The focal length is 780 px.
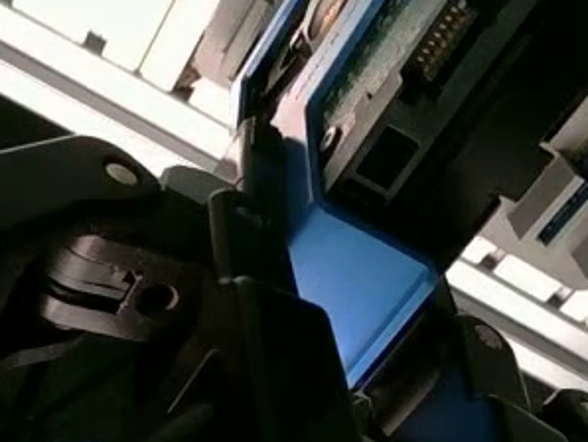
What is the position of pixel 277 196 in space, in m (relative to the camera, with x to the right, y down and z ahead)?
(-0.003, -0.004, 0.144)

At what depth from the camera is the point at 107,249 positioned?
0.10 metres

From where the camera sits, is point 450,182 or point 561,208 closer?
point 450,182

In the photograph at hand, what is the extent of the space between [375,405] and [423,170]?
4.0 cm

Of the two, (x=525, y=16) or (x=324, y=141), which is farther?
(x=324, y=141)

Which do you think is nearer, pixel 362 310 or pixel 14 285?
pixel 14 285

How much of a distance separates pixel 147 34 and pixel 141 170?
21.7cm

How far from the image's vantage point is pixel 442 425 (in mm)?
112

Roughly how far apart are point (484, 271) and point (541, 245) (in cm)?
4.5

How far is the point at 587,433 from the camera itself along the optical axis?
11.9cm

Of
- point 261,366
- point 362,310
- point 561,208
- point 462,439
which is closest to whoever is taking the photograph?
point 261,366

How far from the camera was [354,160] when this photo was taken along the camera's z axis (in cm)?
12.8

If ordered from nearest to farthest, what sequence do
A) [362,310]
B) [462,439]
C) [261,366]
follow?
1. [261,366]
2. [462,439]
3. [362,310]

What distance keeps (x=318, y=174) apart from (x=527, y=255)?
0.769 ft

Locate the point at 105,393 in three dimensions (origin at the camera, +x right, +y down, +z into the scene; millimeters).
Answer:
(-347, 319, 1412)

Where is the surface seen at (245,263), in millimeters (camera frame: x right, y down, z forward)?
(-7, 6, 105)

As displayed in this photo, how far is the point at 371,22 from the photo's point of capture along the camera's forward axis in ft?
0.52

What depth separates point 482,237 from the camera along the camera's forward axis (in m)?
0.35

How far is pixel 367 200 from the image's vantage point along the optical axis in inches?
5.09

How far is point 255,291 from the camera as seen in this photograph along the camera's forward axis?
0.312 feet

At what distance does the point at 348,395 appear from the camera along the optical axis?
0.09 metres
